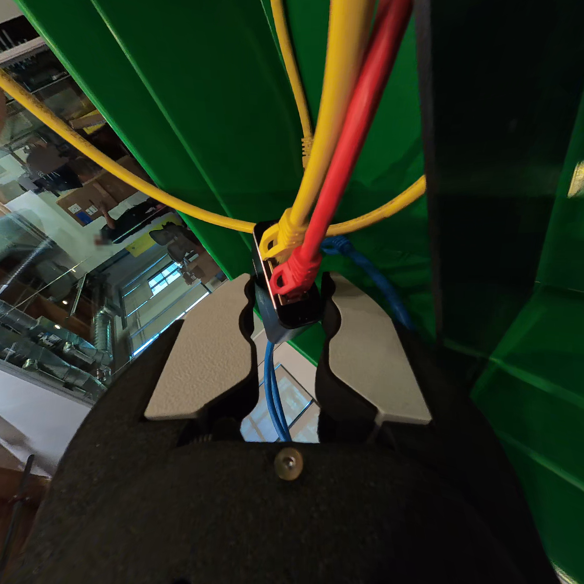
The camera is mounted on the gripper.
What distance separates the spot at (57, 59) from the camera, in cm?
323.4 centimetres
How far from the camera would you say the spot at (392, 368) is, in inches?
2.9 inches
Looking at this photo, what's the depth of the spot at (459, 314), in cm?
7.1 centimetres
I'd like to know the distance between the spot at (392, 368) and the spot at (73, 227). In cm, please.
677.4 centimetres
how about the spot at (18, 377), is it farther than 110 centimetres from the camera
Yes
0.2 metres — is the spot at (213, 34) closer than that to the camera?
Yes
